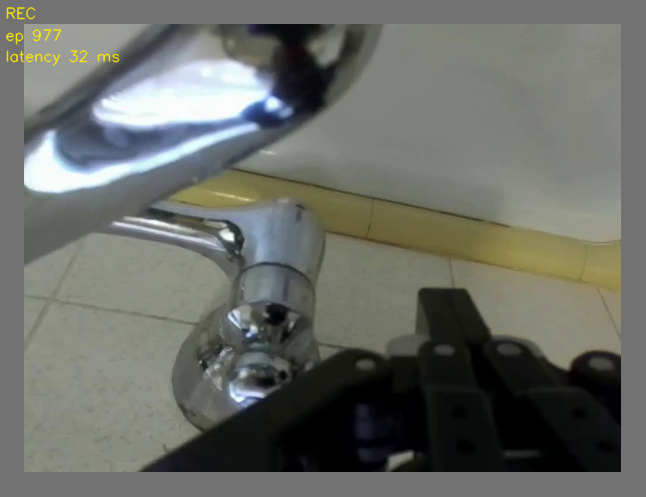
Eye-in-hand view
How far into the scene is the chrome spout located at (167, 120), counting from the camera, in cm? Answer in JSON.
{"estimate_cm": 9.5}
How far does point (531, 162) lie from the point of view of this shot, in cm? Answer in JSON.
{"estimate_cm": 33.9}
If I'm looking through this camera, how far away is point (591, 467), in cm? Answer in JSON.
{"estimate_cm": 8.1}
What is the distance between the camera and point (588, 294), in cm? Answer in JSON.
{"estimate_cm": 37.3}
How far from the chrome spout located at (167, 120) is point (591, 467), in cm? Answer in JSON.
{"estimate_cm": 8.6}
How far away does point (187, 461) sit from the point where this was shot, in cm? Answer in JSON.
{"estimate_cm": 9.1}
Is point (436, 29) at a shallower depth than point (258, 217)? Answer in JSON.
{"estimate": false}
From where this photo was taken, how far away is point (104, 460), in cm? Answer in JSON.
{"estimate_cm": 22.7}
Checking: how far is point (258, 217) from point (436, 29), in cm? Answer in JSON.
{"estimate_cm": 16.0}
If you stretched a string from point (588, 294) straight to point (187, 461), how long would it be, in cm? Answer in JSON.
{"estimate_cm": 34.7}
